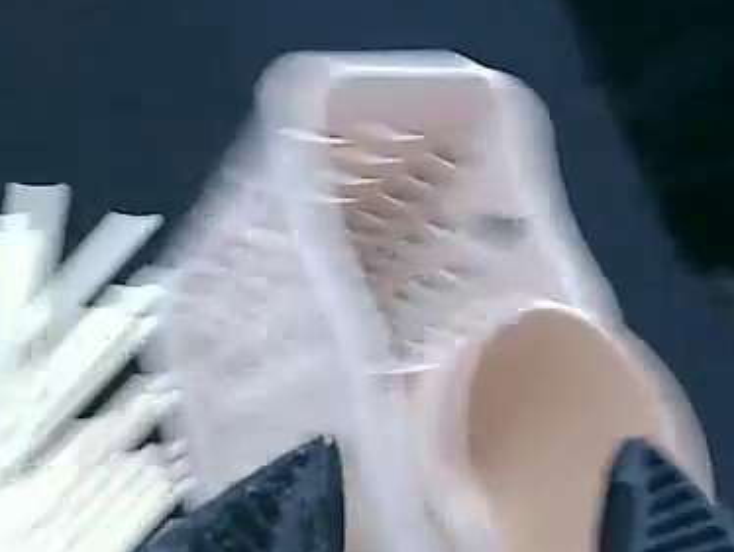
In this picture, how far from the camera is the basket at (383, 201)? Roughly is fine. About 34 centimeters.
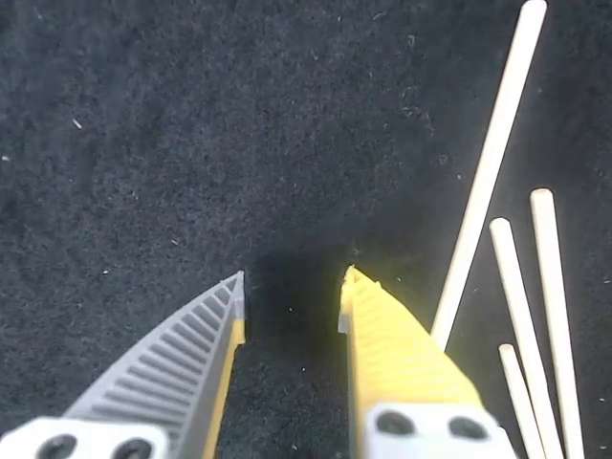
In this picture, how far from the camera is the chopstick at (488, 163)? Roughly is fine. About 13 centimeters.
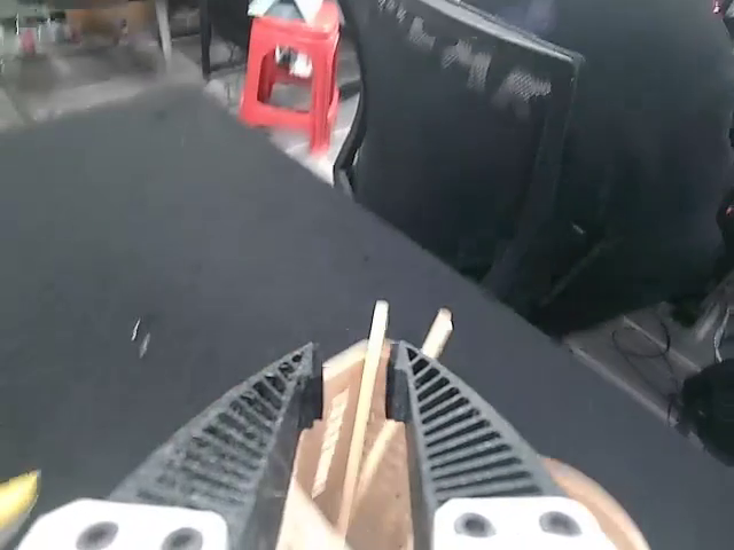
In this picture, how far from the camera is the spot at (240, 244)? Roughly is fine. About 45 centimeters.
